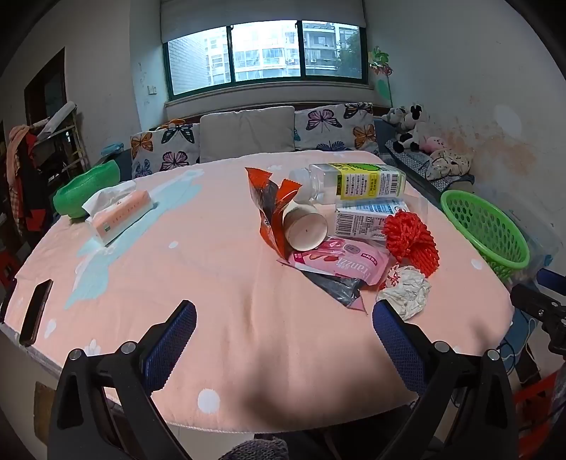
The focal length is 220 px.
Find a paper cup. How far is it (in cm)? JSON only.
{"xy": [304, 226], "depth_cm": 25.8}
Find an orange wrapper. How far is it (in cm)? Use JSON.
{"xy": [269, 208], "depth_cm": 23.0}
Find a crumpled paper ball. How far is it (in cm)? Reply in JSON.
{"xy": [404, 288], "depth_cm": 18.7}
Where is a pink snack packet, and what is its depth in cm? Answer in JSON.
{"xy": [342, 263], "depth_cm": 23.4}
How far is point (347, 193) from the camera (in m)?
0.254
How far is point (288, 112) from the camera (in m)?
1.145
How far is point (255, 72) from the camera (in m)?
1.674
